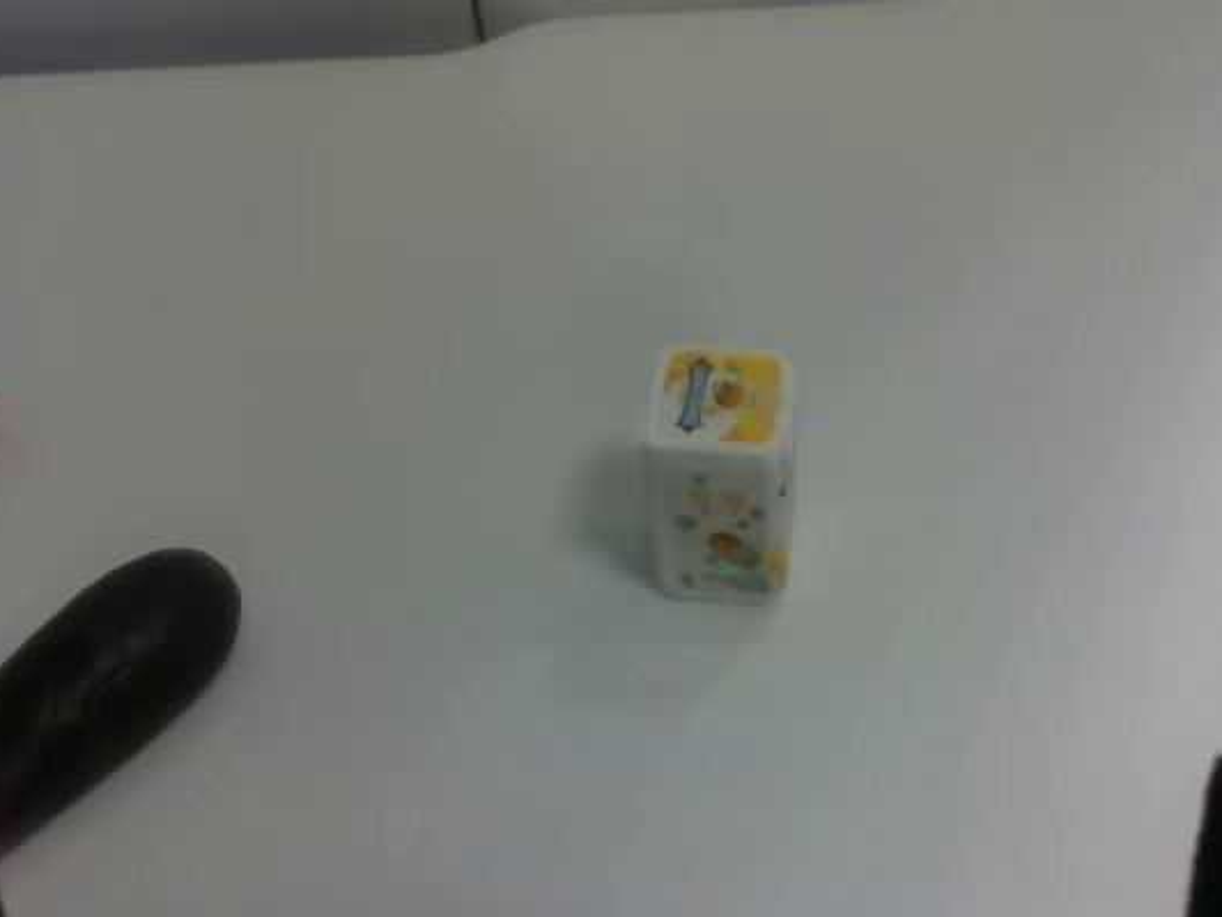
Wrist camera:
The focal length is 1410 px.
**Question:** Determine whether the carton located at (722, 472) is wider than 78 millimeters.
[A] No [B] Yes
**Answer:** [A] No

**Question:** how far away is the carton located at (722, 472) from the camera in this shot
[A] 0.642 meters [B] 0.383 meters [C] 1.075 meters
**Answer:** [B] 0.383 meters

